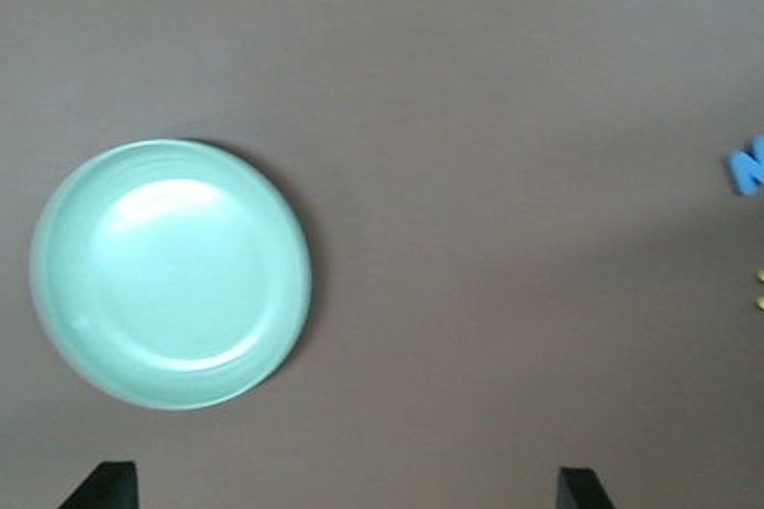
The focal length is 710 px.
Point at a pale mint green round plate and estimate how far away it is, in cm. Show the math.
Position in the image: (171, 264)
Edge pixels: (32, 274), (310, 274)
Apparent size = 310 − 32 = 278 px
True size ≈ 20.4 cm
Distance from the camera = focal length × true size ÷ apparent size = 710 × 20.4 ÷ 278 = 52.1 cm
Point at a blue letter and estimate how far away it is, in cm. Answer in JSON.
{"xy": [752, 171], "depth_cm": 50.2}
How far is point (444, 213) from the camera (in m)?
0.521
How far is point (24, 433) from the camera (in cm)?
56.1
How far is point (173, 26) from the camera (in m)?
0.508
